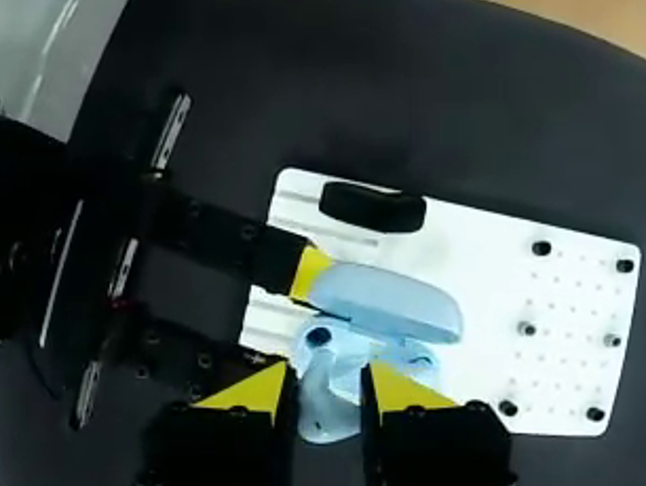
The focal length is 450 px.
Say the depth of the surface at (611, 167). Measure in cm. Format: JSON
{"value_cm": 31.5}

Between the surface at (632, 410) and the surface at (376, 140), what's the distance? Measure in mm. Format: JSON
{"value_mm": 316}

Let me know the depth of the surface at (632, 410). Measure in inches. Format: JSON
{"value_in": 11.6}

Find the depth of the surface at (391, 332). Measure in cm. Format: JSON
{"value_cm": 13.3}

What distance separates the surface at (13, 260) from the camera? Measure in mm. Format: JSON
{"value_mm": 105}

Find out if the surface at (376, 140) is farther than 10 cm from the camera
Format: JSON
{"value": true}

